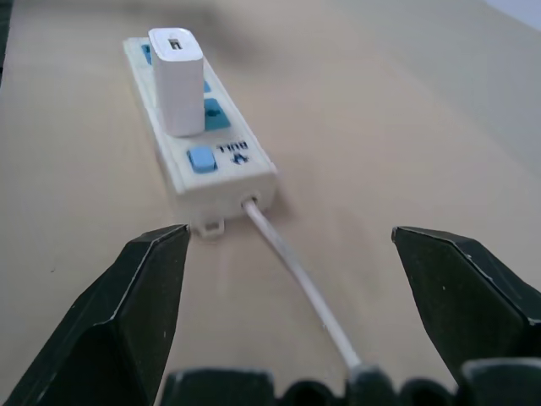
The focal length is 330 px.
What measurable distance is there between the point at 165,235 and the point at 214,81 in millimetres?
180

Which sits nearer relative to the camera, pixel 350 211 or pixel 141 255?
pixel 141 255

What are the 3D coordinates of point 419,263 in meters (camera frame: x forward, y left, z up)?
(0.089, -0.041, -0.016)

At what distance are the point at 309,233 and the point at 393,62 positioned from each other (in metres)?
0.28

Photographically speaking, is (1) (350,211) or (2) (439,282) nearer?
(2) (439,282)

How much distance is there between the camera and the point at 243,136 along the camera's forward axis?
198 mm

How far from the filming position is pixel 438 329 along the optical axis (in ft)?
0.26

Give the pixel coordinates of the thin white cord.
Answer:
(304, 283)

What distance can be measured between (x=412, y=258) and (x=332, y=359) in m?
0.09

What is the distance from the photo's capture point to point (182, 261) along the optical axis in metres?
0.10

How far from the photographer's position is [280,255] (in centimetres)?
19.9

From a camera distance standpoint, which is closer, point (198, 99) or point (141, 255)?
point (141, 255)

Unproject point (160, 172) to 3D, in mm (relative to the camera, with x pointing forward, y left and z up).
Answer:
(225, 72, 20)

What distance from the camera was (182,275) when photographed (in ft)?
0.32

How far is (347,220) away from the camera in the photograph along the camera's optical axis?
0.707 ft

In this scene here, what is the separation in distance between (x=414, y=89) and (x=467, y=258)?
12.67 inches

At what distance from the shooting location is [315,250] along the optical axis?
0.20 meters

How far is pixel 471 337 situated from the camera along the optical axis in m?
0.07
